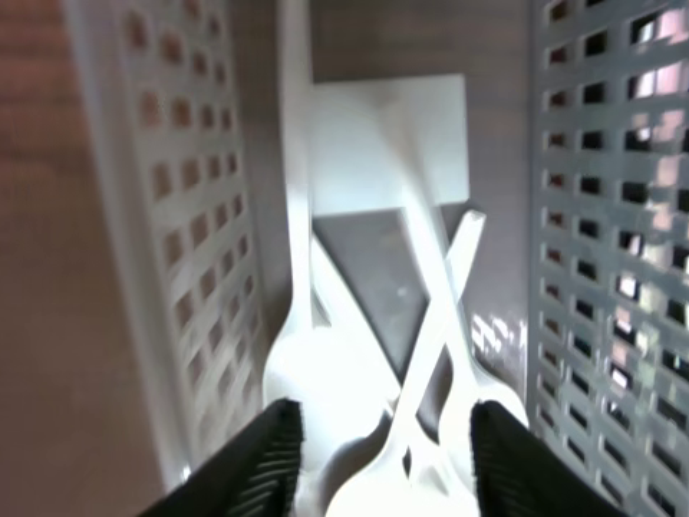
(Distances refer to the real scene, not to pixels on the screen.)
Report the point-to-point distance between the spot at pixel [450, 342] and the spot at pixel [541, 150].
Answer: 8.2 cm.
Report the point-to-point distance between the spot at pixel [260, 250] and the spot at pixel [5, 167].
Answer: 8.8 cm.
Report the point-to-point distance between the spot at pixel [505, 474] and the spot at pixel [675, 102].
Answer: 9.8 cm.
I'm trying to figure out if the spot at pixel [505, 474] or the spot at pixel [675, 102] is closer to the camera. Which?
Answer: The spot at pixel [505, 474].
From where this photo was taken, how far away is the spot at pixel [260, 250]?
Answer: 17.4 cm.
What's the z-distance of the spot at pixel [541, 150] from the camera?
Answer: 16.4 cm.
